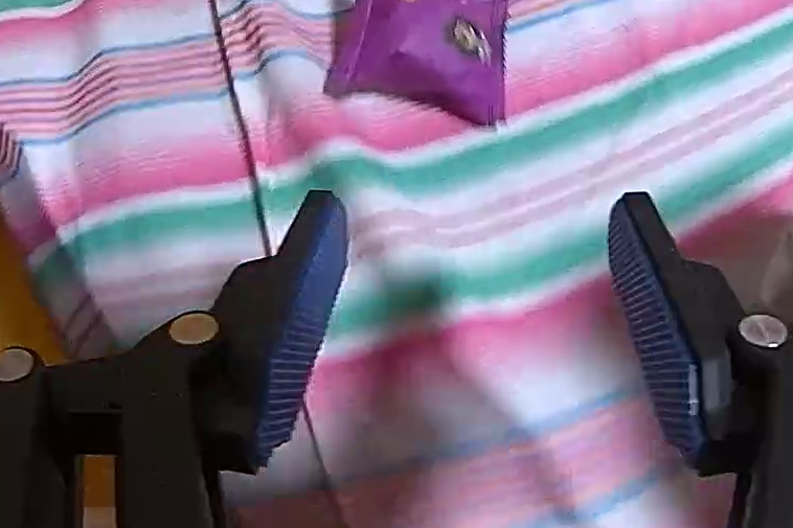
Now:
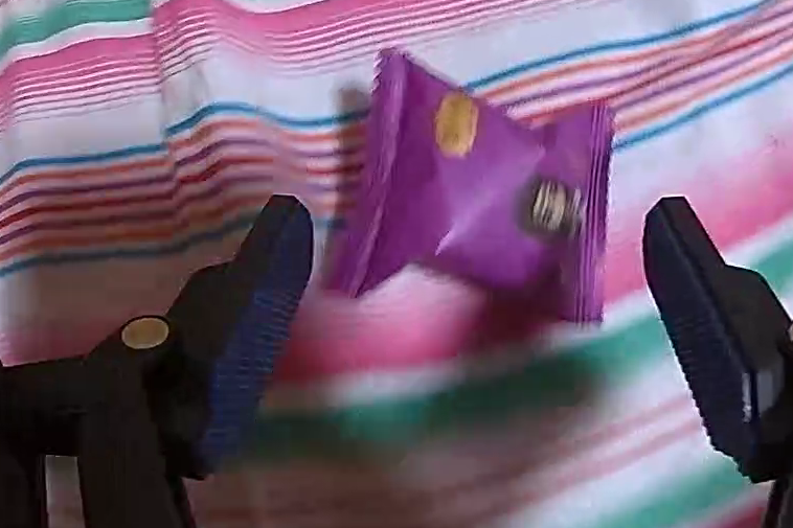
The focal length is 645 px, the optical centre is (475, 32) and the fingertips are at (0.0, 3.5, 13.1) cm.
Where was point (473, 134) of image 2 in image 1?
out of view
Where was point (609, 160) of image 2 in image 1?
[505, 30]
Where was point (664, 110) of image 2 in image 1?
[545, 5]
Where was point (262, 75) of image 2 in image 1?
out of view
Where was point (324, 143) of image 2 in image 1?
[326, 28]
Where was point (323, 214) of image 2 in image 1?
[325, 64]
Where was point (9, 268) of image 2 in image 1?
[87, 123]
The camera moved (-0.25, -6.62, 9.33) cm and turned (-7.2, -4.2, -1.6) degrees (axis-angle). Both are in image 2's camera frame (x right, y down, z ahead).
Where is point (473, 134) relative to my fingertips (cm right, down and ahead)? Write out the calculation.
Match in image 1: out of view, so can't triangulate
Estimated depth ≈ 13.8 cm
Right of the camera = (x - centre x) × depth / focal length = (473 - 475) × 13.8 / 645 = 0.0 cm
Down from the camera = (y - centre y) × depth / focal length = (134 - 32) × 13.8 / 645 = 2.2 cm
Offset = (right, down, depth) - fingertips = (0.0, 2.2, 13.8) - (0.0, 3.5, 13.1) = (0.0, -1.3, 0.7) cm
Would the fingertips close on that exact spot? maybe
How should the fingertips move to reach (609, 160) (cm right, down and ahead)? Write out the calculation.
Match in image 1: (505, 30)
Lens distortion: small
With the camera's turn undone = (505, 30) rotated by (7.2, 4.2, 1.6) degrees = (554, -50)
Disparity in y = -50 - 160 = -210 px
Pixels from centre = -50 - 32 = -82 px
Depth = (focal length × move down - pixels from centre × move ahead) / disparity = (645 × (-6.62) - (-82) × 9.33) / (-210) = (-4269.9 - (-765.06)) / (-210) = -3504.84 / (-210) = 16.7 cm
Right of the camera ≈ 3.6 cm
Down from the camera ≈ 3.4 cm
Offset = (right, down, depth) - fingertips = (3.6, 3.4, 16.7) - (0.0, 3.5, 13.1) = (3.6, -0.1, 3.6) cm
Would the fingertips close on that exact spot? no
